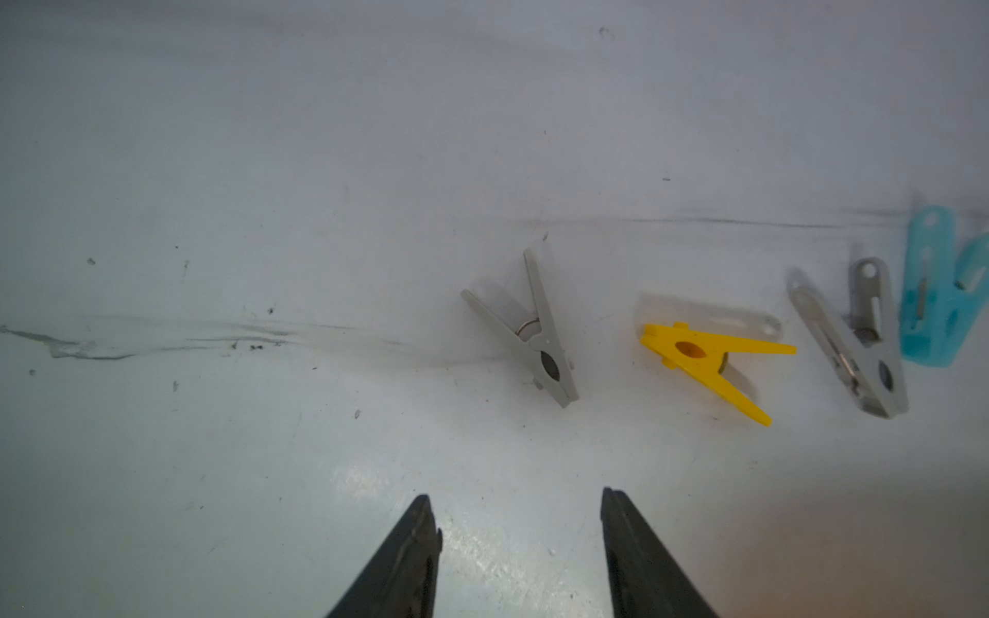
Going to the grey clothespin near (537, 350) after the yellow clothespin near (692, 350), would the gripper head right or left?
left
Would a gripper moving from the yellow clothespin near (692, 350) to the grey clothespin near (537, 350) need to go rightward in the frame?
no
